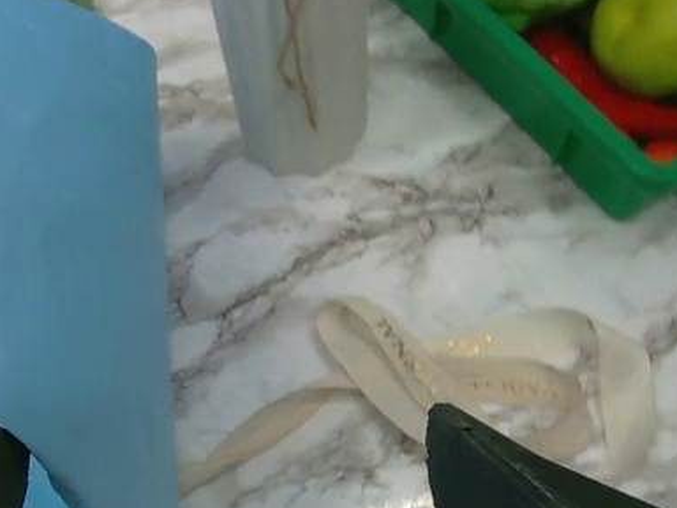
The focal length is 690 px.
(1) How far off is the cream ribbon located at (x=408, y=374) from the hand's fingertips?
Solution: 235 mm in a straight line.
